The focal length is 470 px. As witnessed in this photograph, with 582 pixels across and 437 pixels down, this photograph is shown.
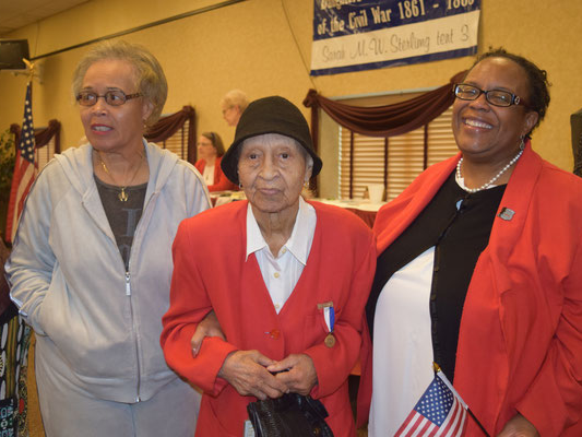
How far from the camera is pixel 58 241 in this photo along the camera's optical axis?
1589 mm

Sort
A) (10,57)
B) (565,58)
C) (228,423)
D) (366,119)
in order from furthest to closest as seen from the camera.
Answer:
(10,57) > (366,119) > (565,58) > (228,423)

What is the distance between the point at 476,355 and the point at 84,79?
5.18ft

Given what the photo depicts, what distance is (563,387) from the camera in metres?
1.34

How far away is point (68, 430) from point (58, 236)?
2.16 ft

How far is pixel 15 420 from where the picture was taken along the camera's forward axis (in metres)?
1.75

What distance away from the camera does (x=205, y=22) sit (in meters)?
8.00

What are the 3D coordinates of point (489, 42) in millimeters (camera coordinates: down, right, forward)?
(-1828, 2061, 4810)

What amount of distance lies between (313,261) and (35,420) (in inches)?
116

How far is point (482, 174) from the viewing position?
162 centimetres

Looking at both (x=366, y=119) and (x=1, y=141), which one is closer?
(x=366, y=119)

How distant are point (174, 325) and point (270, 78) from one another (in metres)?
6.14

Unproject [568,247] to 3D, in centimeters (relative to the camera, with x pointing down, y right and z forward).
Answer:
(8, 79, 131)

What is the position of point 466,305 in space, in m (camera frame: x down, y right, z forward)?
(0.26, 0.53, 1.40)

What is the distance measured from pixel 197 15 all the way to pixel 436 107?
4.98 metres

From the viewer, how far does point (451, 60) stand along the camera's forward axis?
5.08m

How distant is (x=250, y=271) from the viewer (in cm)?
140

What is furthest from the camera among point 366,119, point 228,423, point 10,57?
point 10,57

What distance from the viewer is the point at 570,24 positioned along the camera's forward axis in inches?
169

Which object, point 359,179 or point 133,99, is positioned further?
point 359,179

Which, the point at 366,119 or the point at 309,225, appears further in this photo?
the point at 366,119

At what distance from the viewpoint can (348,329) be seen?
56.9 inches

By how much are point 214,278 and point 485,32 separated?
182 inches
